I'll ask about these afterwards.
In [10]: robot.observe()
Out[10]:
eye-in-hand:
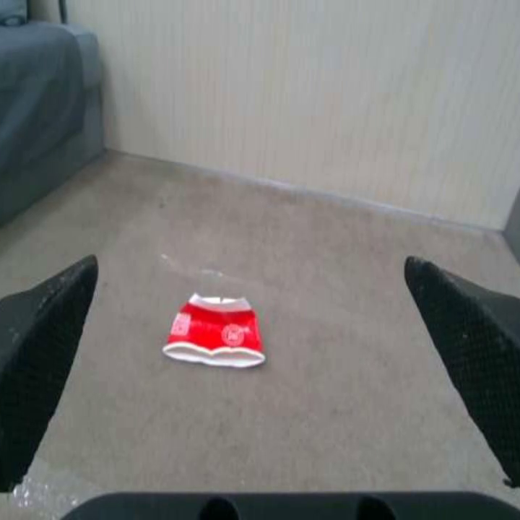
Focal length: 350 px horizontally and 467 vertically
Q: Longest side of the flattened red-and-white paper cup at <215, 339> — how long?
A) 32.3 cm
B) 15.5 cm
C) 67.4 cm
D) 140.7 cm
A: B)
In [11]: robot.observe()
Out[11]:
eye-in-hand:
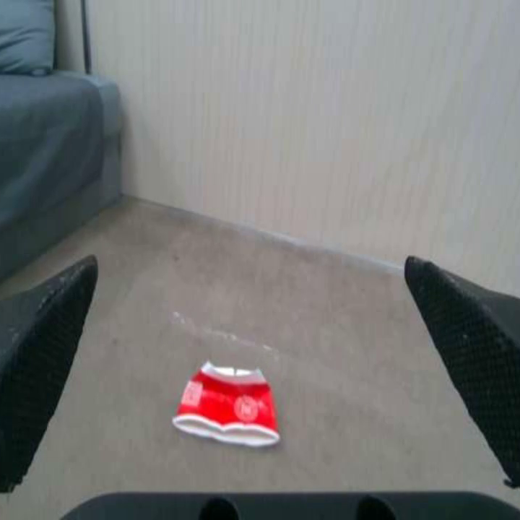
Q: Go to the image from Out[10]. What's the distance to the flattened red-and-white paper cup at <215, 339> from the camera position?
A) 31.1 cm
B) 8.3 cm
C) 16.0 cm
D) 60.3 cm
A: D)
